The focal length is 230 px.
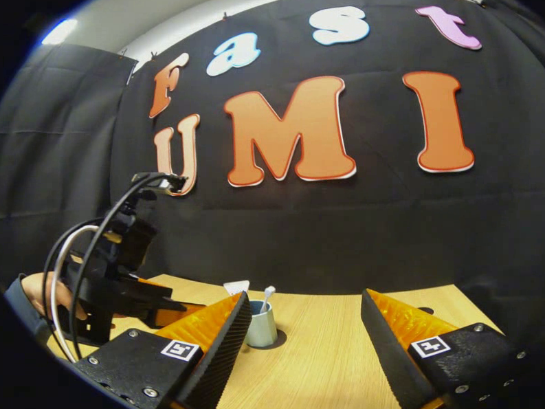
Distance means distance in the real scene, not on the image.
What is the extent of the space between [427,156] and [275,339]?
0.540 meters

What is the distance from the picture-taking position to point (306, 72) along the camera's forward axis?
47.5 centimetres

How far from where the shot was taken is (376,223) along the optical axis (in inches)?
18.00

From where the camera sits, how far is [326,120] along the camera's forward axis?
46.7cm

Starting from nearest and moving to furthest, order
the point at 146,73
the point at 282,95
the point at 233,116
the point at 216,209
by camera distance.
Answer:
the point at 282,95 < the point at 233,116 < the point at 216,209 < the point at 146,73

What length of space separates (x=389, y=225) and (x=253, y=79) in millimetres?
579

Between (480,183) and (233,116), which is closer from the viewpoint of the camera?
(480,183)

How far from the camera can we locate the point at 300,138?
502 mm

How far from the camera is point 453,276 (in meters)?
0.390

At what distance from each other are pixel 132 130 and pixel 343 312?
3.642 ft

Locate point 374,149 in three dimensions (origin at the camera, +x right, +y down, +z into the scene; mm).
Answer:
(219, -137, 431)

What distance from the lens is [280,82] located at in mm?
511

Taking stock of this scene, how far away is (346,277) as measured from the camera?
0.512m

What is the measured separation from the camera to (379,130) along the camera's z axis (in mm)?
419

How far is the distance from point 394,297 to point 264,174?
48.8 cm

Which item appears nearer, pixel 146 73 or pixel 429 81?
pixel 429 81

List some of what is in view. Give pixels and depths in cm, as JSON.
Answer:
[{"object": "cup", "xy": [260, 326], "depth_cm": 34.2}]

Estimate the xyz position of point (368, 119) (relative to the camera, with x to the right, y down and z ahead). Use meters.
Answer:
(0.208, -0.216, 0.426)
